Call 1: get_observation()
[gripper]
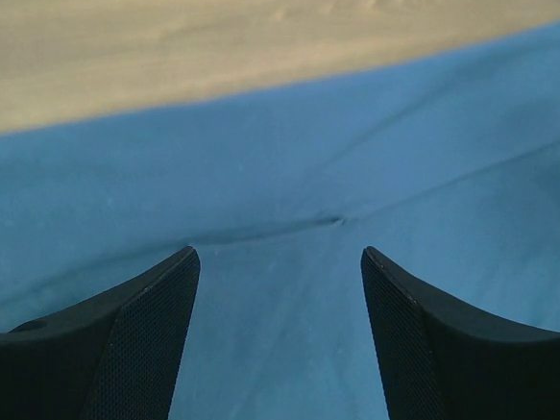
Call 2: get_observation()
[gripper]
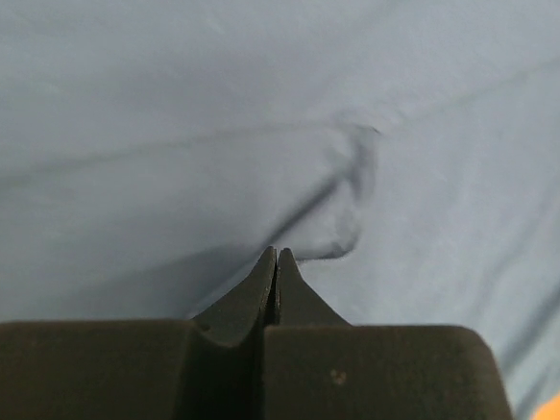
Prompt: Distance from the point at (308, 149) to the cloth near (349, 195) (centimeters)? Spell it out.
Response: three centimetres

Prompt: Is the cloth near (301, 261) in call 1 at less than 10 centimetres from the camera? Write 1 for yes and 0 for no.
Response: 0

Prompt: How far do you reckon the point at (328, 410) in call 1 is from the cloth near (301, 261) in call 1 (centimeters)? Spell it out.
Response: eleven centimetres

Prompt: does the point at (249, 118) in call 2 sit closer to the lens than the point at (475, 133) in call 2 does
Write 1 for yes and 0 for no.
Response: 1

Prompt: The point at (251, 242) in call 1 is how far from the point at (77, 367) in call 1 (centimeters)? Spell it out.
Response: twenty centimetres

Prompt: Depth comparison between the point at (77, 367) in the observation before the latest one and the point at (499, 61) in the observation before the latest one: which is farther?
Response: the point at (499, 61) in the observation before the latest one

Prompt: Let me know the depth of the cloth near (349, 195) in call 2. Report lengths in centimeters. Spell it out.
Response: nineteen centimetres

